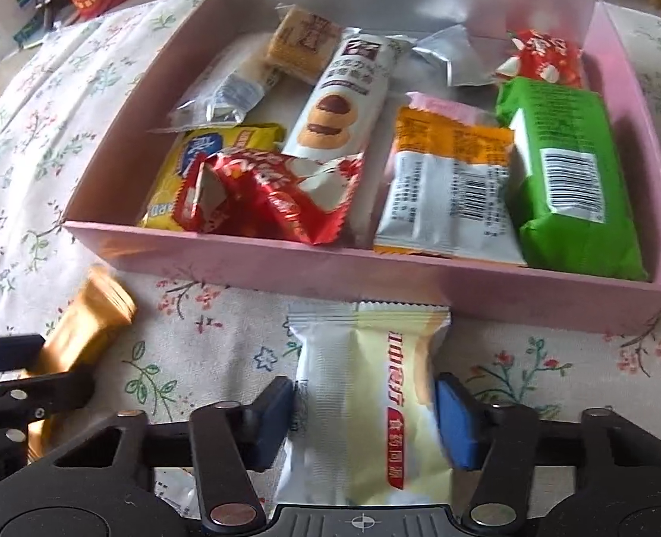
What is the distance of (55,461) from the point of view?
6.4 cm

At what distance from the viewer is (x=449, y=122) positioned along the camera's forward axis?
0.549 ft

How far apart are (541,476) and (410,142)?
12.9 centimetres

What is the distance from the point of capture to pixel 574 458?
2.78 inches

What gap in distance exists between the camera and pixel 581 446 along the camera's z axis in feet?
0.23

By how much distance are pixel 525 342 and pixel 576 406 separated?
3.2 centimetres

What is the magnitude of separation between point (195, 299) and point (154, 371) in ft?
0.12

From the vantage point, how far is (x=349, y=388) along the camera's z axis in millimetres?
124

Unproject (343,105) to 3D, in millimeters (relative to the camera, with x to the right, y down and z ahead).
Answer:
(5, -71, 186)

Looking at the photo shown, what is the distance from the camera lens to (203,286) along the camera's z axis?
18.8 centimetres

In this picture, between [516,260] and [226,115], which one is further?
[226,115]

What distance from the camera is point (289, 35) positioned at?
0.703ft

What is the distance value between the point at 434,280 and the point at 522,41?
0.554 feet

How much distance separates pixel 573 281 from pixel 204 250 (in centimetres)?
12.4

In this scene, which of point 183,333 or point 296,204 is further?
point 183,333

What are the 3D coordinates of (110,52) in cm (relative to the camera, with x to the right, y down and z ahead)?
(-19.1, -18.3, 31.2)

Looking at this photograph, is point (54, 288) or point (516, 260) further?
point (54, 288)

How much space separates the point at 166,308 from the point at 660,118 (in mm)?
280

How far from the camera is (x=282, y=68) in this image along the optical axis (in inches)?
8.60

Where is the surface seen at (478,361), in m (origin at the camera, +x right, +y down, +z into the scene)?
(0.054, 0.035, 0.155)

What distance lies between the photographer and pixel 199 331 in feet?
0.59
